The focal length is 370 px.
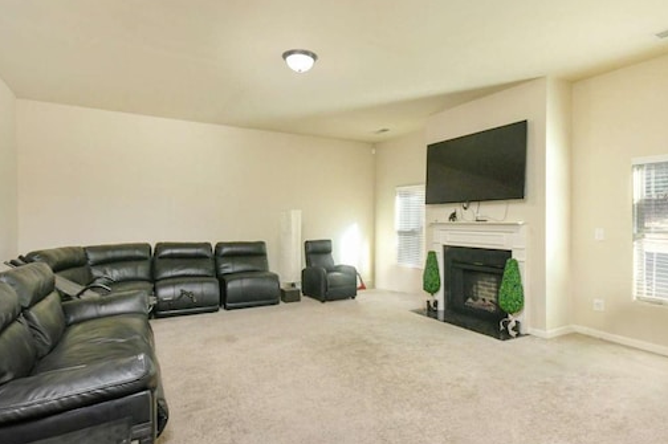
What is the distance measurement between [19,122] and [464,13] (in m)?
5.29

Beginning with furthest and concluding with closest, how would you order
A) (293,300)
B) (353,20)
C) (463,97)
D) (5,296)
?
(293,300) > (463,97) > (353,20) > (5,296)

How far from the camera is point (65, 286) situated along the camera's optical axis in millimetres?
3570

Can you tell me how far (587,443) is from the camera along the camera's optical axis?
2045 millimetres

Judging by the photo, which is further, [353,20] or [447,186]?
[447,186]

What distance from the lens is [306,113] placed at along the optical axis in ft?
17.3

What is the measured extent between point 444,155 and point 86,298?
431cm

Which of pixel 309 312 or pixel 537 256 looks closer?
pixel 537 256

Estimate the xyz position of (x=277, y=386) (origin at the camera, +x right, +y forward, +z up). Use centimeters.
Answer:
(-42, 274, -121)

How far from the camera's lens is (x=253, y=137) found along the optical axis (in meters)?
6.26

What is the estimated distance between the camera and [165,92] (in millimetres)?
4422

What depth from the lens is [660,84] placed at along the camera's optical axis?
11.3 ft

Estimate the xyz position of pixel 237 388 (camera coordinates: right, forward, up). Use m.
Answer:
(-0.70, 2.70, -1.21)

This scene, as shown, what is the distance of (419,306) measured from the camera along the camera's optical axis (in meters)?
5.38

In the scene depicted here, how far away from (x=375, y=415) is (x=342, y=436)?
0.31m

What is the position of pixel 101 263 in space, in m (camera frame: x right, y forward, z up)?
(-3.01, 4.82, -0.53)

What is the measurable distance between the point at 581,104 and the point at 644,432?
3.27 meters

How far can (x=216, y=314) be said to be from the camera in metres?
4.93

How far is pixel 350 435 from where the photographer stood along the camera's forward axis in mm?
2109

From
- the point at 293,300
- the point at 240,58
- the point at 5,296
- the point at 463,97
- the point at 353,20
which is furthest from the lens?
the point at 293,300

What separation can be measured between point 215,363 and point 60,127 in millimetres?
3970

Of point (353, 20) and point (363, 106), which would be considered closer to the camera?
point (353, 20)

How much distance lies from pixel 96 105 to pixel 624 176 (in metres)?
6.29
